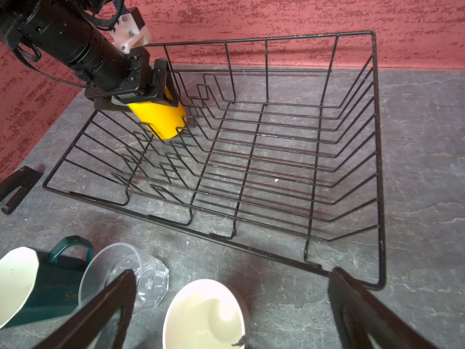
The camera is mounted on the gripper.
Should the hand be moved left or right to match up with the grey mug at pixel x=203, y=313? left
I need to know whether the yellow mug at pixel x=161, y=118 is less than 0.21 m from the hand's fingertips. no
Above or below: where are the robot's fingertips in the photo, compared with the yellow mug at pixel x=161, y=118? below
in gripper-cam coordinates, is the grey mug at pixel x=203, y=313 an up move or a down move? down
